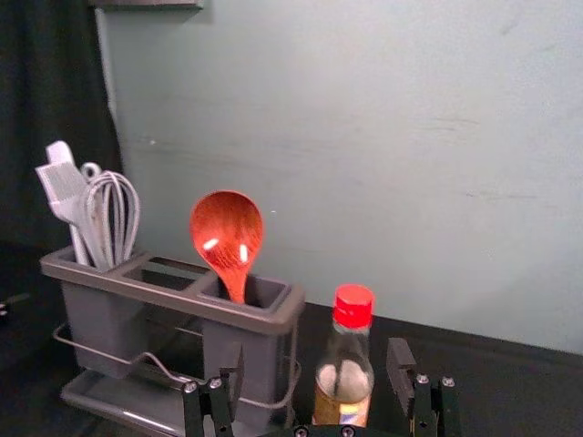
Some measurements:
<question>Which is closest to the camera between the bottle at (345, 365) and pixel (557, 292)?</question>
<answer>bottle at (345, 365)</answer>
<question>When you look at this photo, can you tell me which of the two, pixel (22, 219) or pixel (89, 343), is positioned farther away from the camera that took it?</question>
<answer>pixel (22, 219)</answer>
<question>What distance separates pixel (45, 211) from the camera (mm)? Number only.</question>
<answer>839</answer>
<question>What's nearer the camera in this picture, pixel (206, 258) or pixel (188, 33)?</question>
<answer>pixel (206, 258)</answer>
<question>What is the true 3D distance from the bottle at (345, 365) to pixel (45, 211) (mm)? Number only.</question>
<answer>844</answer>
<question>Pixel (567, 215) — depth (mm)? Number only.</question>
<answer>711</answer>
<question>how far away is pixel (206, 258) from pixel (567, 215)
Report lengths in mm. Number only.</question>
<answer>748</answer>
